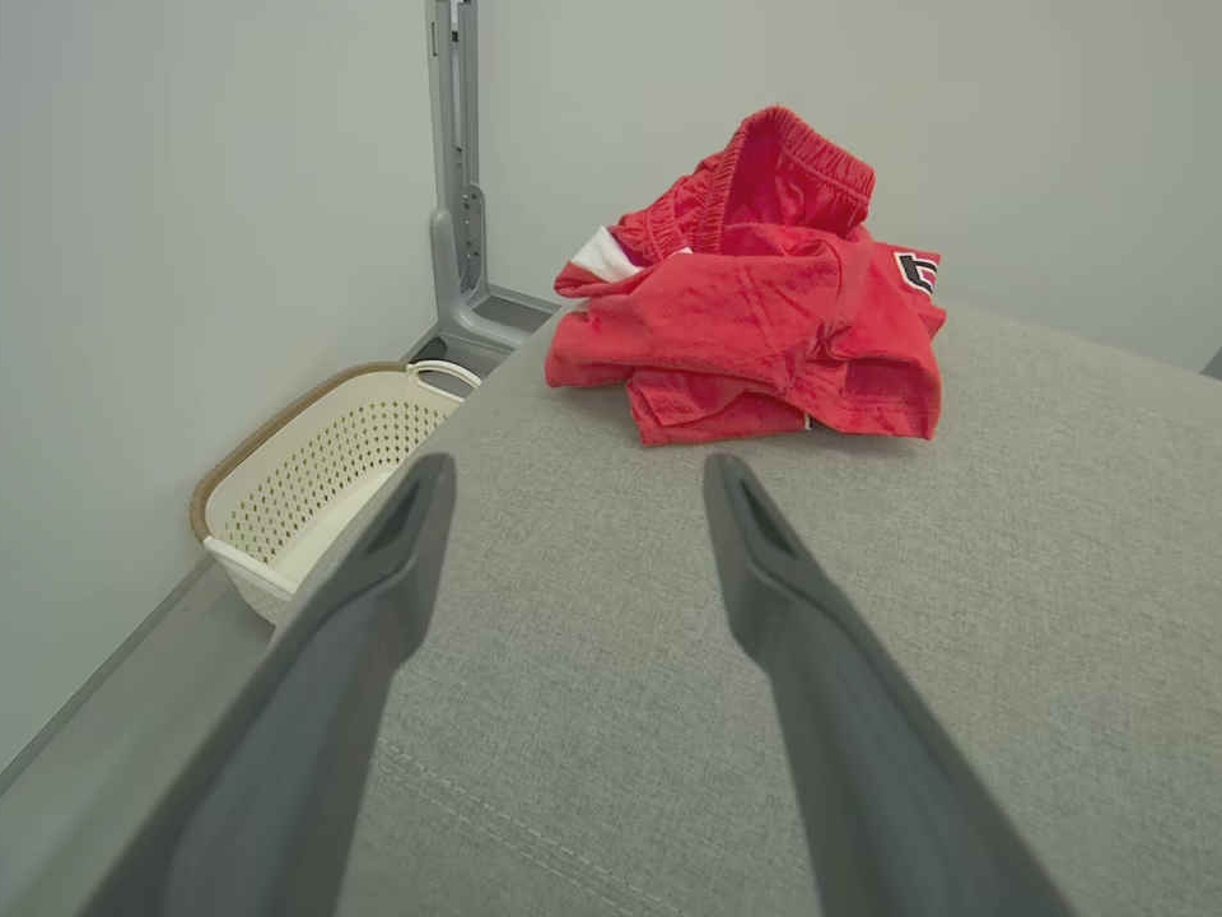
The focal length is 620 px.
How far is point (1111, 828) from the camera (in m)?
0.20
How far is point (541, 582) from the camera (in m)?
0.27
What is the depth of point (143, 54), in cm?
40.2
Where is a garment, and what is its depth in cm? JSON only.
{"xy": [764, 305], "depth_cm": 28.5}
